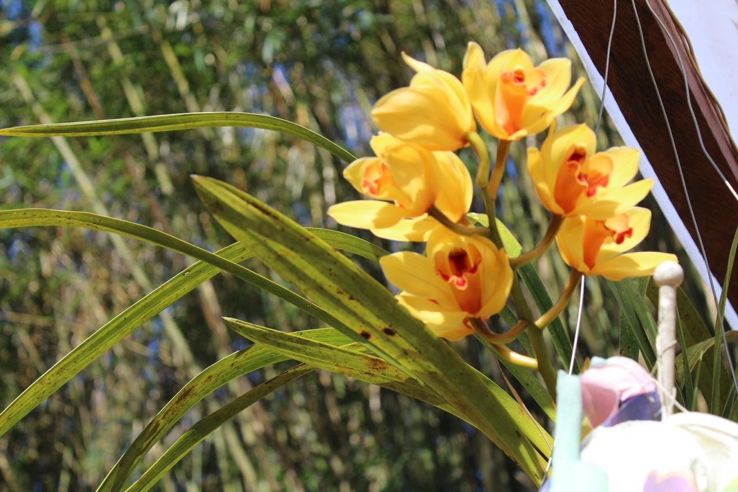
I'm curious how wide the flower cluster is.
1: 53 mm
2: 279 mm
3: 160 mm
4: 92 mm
3
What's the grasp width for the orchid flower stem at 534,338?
7 mm
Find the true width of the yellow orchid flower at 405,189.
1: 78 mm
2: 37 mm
1
